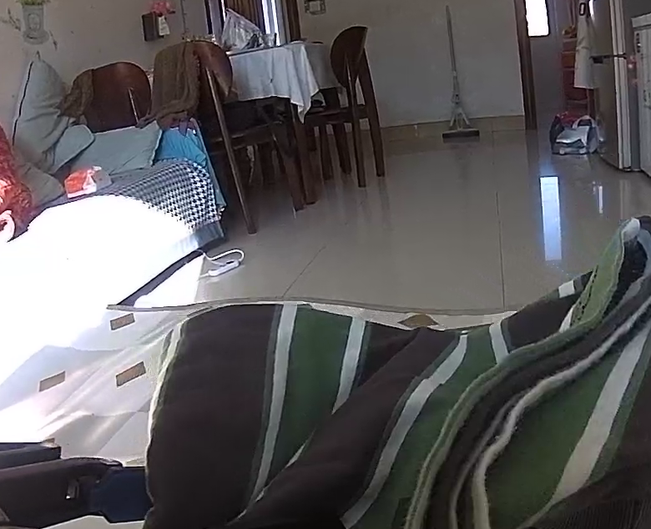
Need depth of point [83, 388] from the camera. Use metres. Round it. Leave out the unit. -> 0.8
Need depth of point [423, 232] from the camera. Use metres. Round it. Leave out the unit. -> 2.3
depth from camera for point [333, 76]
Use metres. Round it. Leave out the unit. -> 3.1
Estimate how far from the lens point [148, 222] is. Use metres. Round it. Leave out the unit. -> 2.0
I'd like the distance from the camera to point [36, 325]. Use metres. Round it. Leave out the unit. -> 1.0
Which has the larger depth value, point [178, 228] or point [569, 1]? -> point [569, 1]
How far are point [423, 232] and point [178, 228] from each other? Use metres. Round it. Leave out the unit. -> 0.9
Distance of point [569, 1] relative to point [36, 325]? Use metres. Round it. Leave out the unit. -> 4.6
